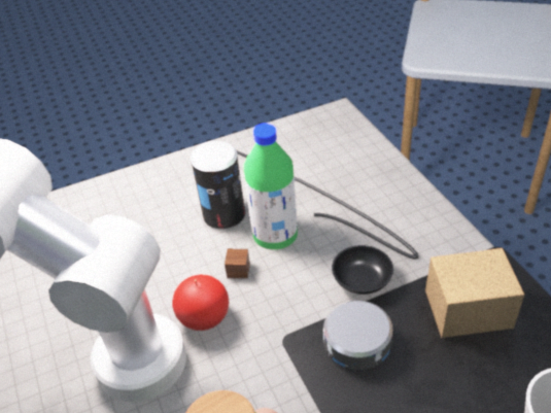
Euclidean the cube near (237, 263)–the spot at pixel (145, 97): 172 cm
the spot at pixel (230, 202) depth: 93 cm
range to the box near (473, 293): 76 cm
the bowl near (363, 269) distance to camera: 88 cm
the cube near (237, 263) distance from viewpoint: 88 cm
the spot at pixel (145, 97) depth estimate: 246 cm
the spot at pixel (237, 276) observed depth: 89 cm
